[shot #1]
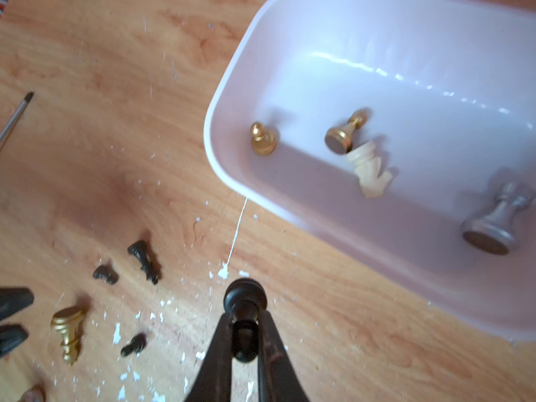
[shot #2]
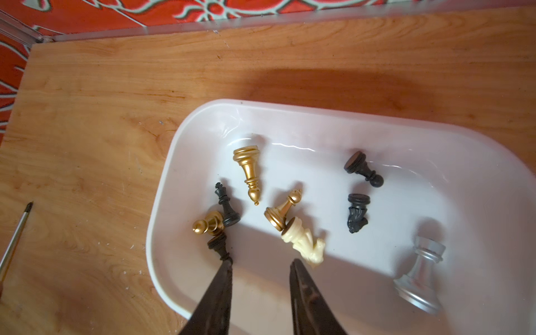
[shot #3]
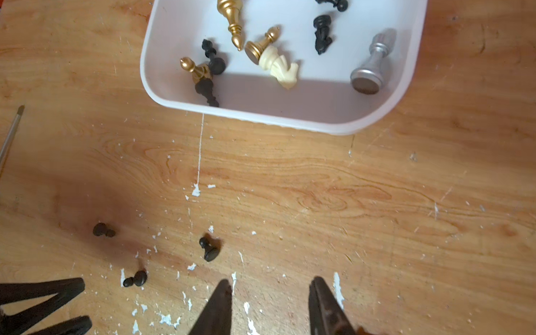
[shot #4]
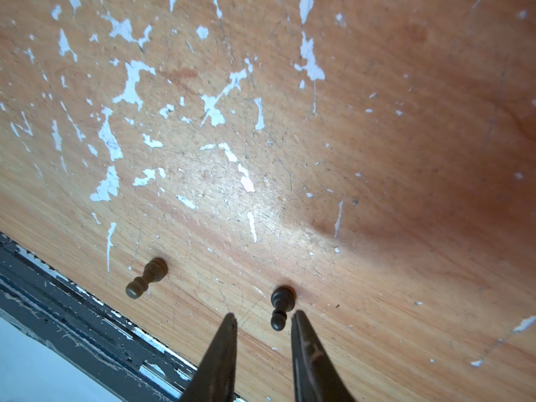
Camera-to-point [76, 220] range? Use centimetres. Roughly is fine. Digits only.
18
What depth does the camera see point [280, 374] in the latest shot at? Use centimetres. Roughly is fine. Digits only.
18
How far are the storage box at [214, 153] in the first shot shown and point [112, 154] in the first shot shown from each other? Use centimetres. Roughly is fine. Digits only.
19
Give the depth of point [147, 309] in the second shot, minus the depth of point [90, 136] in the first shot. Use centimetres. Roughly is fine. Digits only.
-5
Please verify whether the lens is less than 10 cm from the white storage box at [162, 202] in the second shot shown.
No.
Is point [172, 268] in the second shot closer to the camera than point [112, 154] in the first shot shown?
Yes.
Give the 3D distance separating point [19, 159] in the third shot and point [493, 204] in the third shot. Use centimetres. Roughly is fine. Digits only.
63
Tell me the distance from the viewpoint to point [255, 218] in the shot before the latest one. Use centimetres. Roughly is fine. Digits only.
25
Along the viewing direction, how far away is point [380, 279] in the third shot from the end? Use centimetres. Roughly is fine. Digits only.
16
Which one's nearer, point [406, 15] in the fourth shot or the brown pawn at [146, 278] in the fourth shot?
point [406, 15] in the fourth shot
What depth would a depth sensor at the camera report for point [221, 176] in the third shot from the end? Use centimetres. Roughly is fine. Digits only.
22
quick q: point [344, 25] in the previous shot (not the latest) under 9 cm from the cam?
No.
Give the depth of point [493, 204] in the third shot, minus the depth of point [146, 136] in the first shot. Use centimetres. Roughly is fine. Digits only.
-8
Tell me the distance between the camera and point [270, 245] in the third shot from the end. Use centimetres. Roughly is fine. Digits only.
19
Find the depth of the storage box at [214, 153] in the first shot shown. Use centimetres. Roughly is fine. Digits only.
17
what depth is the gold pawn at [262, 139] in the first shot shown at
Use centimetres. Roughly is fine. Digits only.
21
